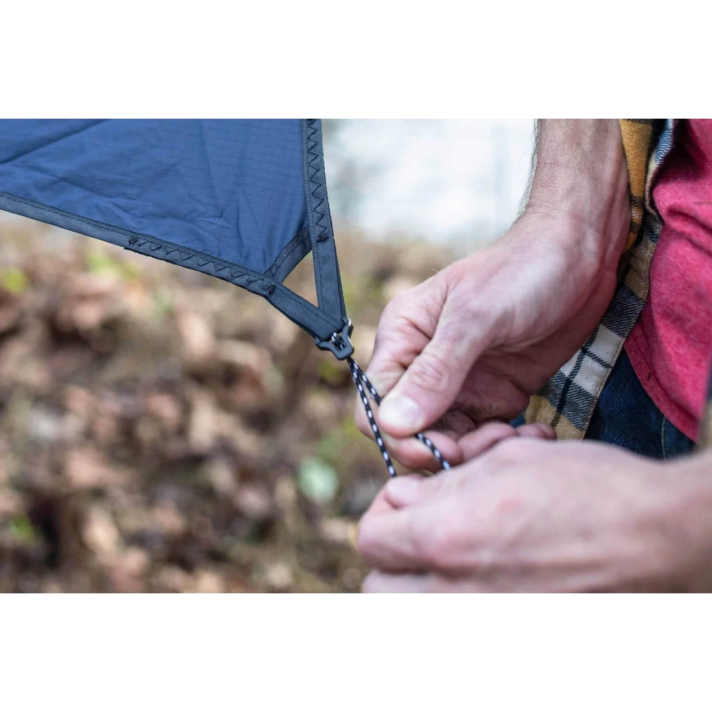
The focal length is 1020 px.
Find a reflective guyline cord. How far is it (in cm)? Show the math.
Location: (367, 390)
Opposite edges: (332, 334), (443, 468)
Size in pixels = √((443 - 332)² + (468 - 334)²) = 174 px
Physical size ≈ 8.0 cm
Depth = focal length × physical size / size in pixels = 1020 × 8.0 / 174 = 46.9 cm
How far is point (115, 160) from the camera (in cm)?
50.0
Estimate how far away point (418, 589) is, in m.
0.381
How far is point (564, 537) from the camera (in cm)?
35.0
